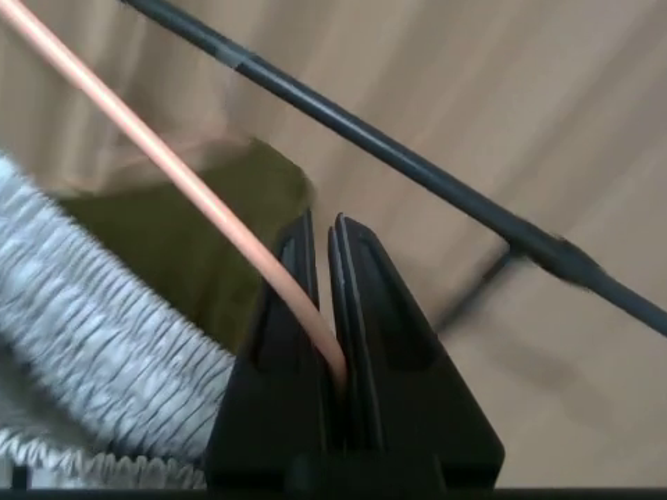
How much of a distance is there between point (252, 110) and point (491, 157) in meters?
0.346

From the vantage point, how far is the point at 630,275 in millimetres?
742

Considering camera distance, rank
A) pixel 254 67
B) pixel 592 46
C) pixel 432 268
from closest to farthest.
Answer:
pixel 254 67, pixel 592 46, pixel 432 268

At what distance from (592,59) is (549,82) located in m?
0.049

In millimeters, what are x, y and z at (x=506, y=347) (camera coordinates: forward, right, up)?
(867, 317, -182)

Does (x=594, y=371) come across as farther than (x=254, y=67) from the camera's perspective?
Yes

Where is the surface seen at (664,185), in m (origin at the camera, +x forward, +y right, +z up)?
(0.647, 0.442, 0.087)

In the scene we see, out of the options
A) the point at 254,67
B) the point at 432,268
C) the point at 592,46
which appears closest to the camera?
the point at 254,67

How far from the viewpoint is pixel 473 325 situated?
84.5cm

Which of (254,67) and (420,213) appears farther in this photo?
(420,213)

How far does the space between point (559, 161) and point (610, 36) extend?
0.157m

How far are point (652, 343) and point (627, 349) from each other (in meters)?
0.037

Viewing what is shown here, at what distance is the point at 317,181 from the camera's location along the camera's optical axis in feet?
2.339

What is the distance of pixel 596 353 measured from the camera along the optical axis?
33.37 inches

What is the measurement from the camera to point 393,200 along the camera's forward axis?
714 millimetres

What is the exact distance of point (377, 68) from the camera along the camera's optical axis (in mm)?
590

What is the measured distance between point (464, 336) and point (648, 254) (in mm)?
311

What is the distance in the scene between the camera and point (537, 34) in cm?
55.1

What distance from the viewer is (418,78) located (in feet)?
1.942

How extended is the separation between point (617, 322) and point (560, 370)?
0.137 m

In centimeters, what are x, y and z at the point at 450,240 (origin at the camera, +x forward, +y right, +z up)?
(75.1, 18.6, 1.4)

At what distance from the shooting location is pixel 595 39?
21.65 inches
